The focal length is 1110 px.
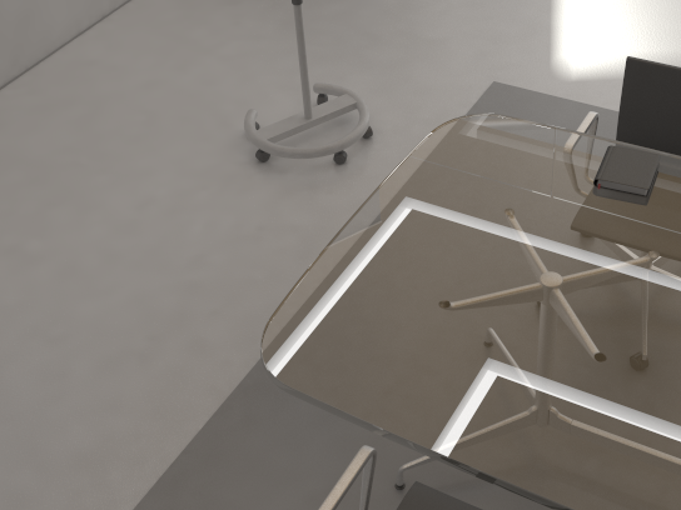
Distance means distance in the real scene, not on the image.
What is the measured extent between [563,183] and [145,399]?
155 centimetres

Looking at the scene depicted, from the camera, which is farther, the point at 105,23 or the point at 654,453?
the point at 105,23

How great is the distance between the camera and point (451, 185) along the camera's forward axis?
333 centimetres

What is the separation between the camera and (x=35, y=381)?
3.85 meters

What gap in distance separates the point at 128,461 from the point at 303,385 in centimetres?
103

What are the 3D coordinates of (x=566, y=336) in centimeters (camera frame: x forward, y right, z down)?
(283, 58, 21)

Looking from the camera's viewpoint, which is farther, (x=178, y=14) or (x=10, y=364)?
(x=178, y=14)

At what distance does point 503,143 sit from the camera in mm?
3479

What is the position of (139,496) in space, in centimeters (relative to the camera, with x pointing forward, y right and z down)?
(346, -61, 73)

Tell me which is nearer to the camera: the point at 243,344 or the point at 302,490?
the point at 302,490

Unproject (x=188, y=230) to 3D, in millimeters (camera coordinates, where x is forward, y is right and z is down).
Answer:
(4404, -598, -98)

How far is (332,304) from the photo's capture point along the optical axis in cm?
298

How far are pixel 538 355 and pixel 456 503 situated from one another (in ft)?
1.40

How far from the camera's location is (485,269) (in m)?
3.04

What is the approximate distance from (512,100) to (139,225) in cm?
175

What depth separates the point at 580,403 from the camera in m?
2.66

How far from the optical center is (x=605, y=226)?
3140 millimetres

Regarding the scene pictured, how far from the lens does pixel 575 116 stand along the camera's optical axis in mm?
4814

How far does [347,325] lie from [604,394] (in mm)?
675

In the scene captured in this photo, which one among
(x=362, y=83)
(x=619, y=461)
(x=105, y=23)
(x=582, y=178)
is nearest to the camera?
(x=619, y=461)

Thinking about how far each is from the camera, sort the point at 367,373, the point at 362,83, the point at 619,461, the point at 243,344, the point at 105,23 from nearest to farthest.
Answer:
the point at 619,461 < the point at 367,373 < the point at 243,344 < the point at 362,83 < the point at 105,23

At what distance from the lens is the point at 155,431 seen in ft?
11.9

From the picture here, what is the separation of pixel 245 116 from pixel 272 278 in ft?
3.10
